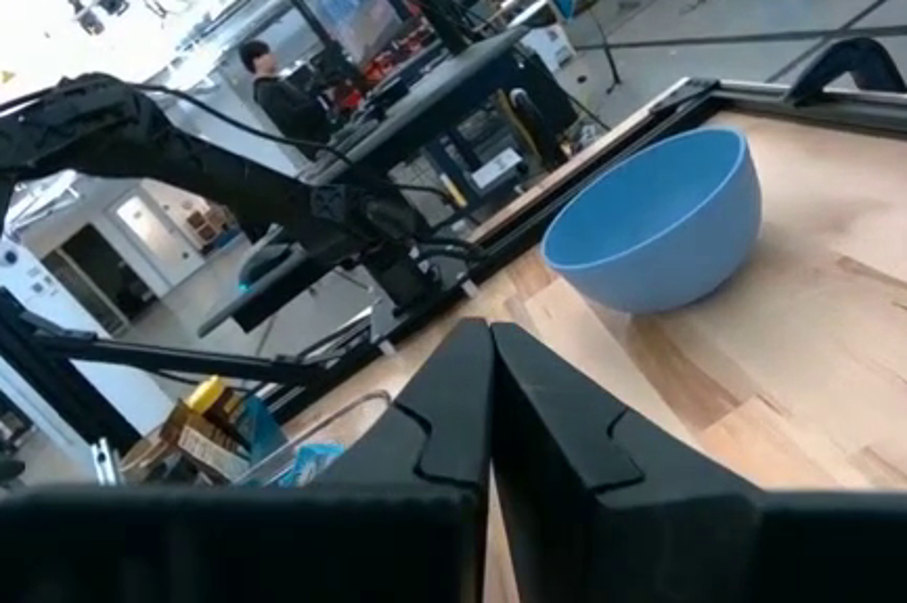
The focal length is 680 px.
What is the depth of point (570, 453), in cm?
6.4
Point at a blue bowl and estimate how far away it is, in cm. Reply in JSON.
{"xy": [639, 212], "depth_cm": 51.4}
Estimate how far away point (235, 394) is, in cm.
62.4
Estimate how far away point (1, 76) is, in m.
3.676
